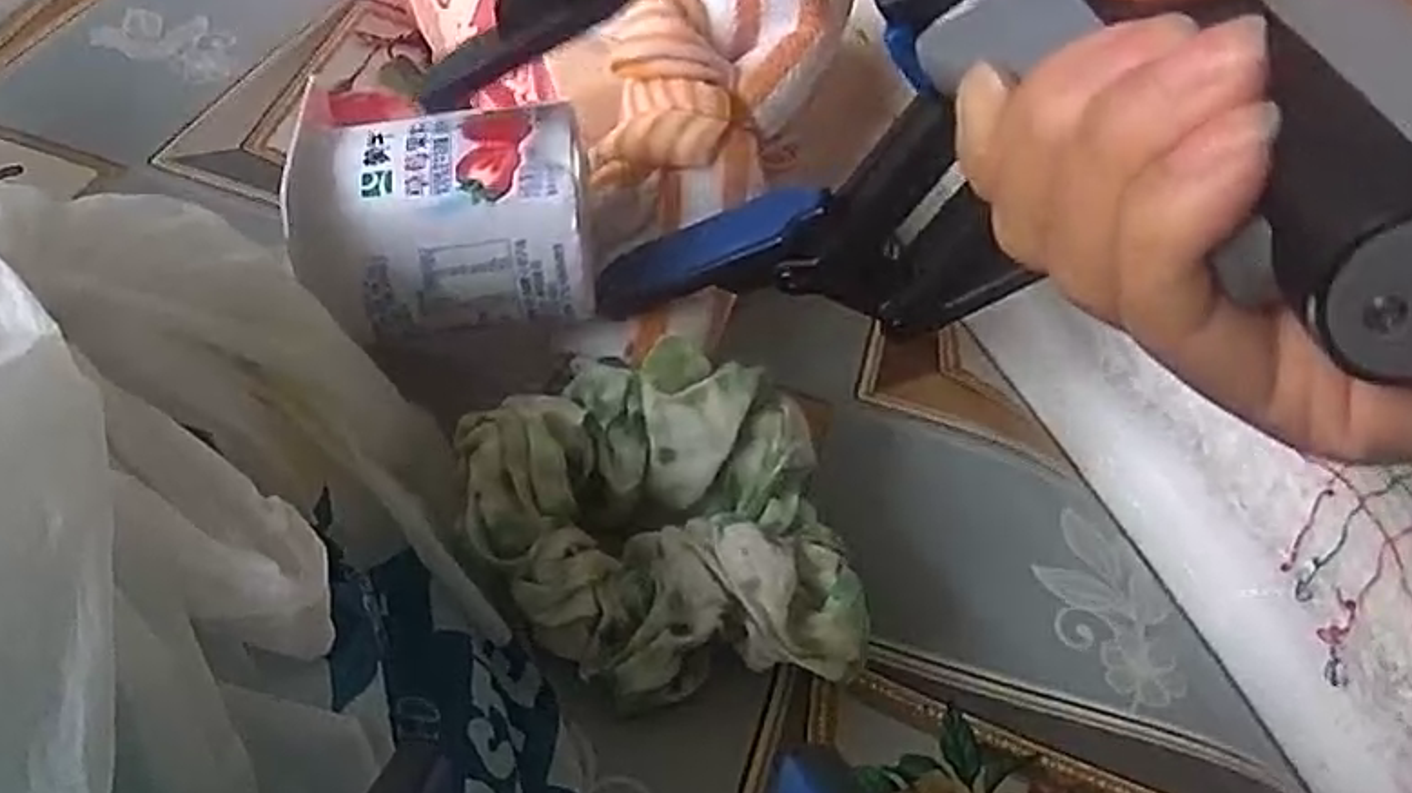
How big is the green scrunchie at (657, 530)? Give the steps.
Real size: about 7.0 cm
Edge pixels: (597, 362), (702, 679)
Size in pixels = sqrt((702 - 597)^2 + (679 - 362)^2) = 334 px
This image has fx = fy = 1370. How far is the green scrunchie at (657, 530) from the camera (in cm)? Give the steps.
Depth = focal length * real size / size in pixels = 1370 * 7.0 / 334 = 28.7 cm
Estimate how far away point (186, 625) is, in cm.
15.8
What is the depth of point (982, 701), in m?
0.287
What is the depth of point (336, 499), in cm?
23.9
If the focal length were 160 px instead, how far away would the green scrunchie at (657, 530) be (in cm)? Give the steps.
Depth = focal length * real size / size in pixels = 160 * 7.0 / 334 = 3.4 cm
